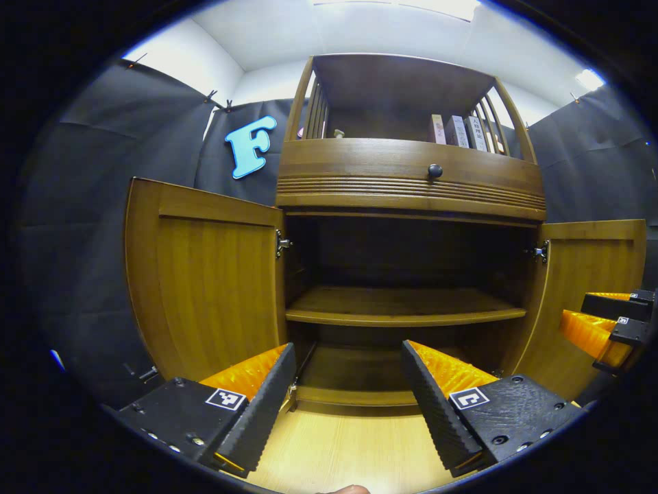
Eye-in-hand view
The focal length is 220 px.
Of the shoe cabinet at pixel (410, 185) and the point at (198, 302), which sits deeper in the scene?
the shoe cabinet at pixel (410, 185)

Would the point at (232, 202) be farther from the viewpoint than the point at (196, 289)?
yes

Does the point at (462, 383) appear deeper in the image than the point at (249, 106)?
no

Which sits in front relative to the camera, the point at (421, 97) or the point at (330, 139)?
the point at (330, 139)

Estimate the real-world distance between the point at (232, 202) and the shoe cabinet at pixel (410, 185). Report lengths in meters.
0.279 m

